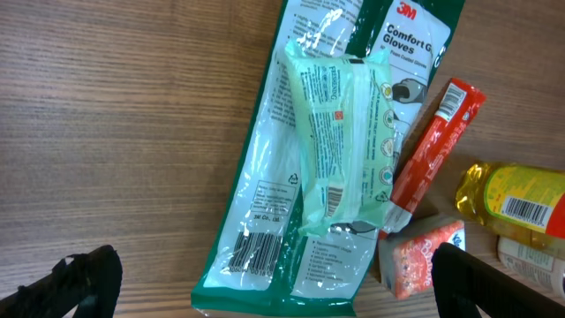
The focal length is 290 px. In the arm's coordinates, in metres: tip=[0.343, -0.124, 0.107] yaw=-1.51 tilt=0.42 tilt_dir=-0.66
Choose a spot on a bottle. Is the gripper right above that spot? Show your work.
Bottle: pixel (510, 194)
Spot straight below the gripper: (239, 187)
Offset right in the image ≈ 0.216 m
Offset up in the image ≈ -0.013 m
Image right, in the arm's axes = (cos(yaw), sin(yaw)) = (cos(-1.51), sin(-1.51)) = (0.061, -0.998)
Image up, in the arm's axes = (-sin(yaw), cos(yaw)) = (0.998, 0.061)
Move = offset right × image right + offset up × image up = 0.216 × (0.061, -0.998) + (-0.013) × (0.998, 0.061) = (0.000, -0.216) m
Goal = tip + move = (0.343, -0.124) + (0.000, -0.216) = (0.343, -0.340) m
Length of the move = √(0.000² + (-0.216)²) = 0.216 m
Lined up (within 0.02 m)? 0.216 ≥ 0.02, so no
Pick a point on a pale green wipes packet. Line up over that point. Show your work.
Pale green wipes packet: pixel (340, 87)
Spot straight below the gripper: (239, 187)
Offset right in the image ≈ 0.060 m
Offset up in the image ≈ 0.066 m
Image right, in the arm's axes = (cos(yaw), sin(yaw)) = (cos(-1.51), sin(-1.51)) = (0.061, -0.998)
Image up, in the arm's axes = (-sin(yaw), cos(yaw)) = (0.998, 0.061)
Move = offset right × image right + offset up × image up = 0.060 × (0.061, -0.998) + 0.066 × (0.998, 0.061) = (0.070, -0.056) m
Goal = tip + move = (0.343, -0.124) + (0.070, -0.056) = (0.413, -0.180) m
Length of the move = √(0.070² + (-0.056)²) = 0.090 m
Lined up to begin with (within 0.02 m)? 0.090 ≥ 0.02, so no
